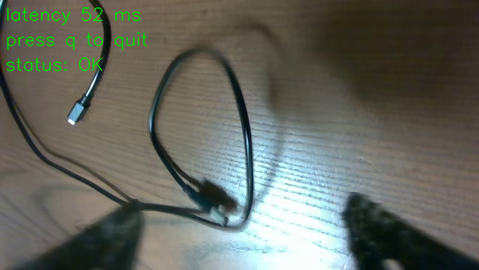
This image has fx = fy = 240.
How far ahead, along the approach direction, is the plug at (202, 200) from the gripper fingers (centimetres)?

about 8.1 centimeters

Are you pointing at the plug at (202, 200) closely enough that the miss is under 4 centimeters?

no

